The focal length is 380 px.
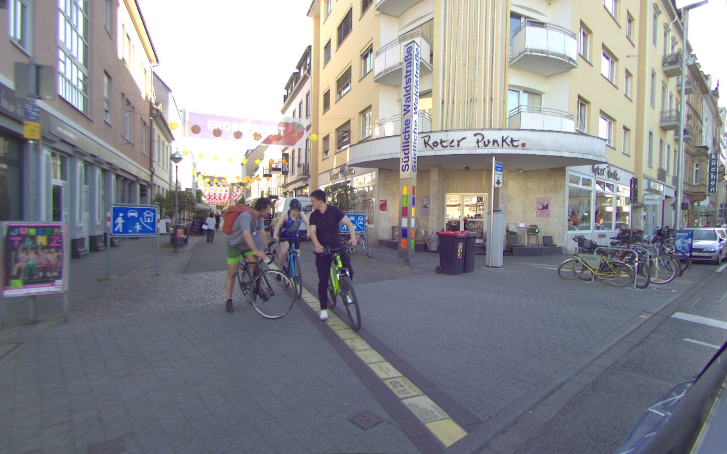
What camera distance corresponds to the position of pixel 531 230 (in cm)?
1668

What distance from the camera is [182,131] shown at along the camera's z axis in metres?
17.7

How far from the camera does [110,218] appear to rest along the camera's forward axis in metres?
8.04

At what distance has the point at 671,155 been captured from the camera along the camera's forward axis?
29657mm

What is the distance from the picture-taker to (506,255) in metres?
13.8

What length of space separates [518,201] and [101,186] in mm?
17474

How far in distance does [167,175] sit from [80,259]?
26.2 m

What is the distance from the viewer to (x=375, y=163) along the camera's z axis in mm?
16788

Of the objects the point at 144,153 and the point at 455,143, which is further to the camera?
the point at 144,153

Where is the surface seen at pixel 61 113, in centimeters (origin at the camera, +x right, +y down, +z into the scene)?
(-799, -283, 1009)

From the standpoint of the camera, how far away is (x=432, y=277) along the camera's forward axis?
882 cm

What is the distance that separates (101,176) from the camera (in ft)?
49.0

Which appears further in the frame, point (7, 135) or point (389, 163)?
point (389, 163)

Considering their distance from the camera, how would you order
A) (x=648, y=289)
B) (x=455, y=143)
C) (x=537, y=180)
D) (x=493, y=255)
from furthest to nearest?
(x=537, y=180) > (x=455, y=143) > (x=493, y=255) > (x=648, y=289)

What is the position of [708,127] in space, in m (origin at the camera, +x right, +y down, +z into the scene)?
(40.88, -10.71, 43.88)

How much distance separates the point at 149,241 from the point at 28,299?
40.8 ft

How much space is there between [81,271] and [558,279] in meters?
11.0

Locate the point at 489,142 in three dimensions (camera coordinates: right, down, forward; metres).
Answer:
(4.45, -2.64, 12.84)

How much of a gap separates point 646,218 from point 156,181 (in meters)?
34.0

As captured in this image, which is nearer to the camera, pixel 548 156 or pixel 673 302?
pixel 673 302

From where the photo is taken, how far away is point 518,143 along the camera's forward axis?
12875 mm

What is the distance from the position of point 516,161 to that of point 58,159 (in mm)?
16880

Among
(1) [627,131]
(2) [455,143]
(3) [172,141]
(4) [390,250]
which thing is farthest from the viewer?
(3) [172,141]
